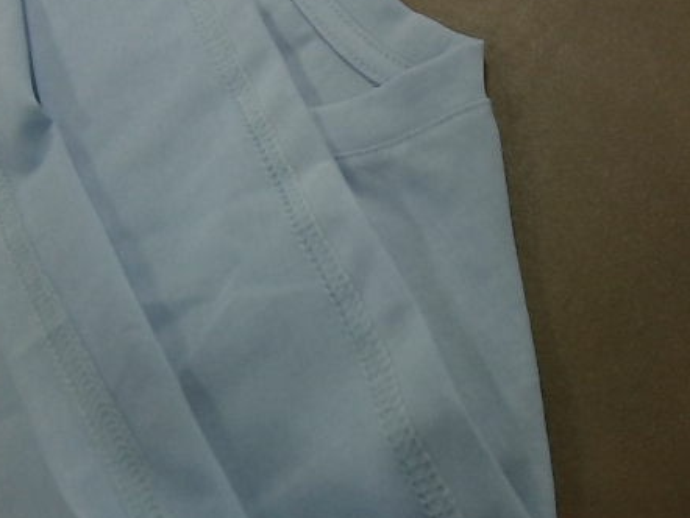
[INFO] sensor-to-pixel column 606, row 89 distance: 19.2 centimeters
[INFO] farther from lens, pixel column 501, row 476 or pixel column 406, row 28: Pixel column 406, row 28
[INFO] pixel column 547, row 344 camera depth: 17.8 centimeters
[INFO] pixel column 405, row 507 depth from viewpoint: 17.4 centimeters
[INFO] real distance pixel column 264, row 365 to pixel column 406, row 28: 10.8 centimeters
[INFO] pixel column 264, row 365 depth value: 19.5 centimeters
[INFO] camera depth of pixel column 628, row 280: 17.7 centimeters
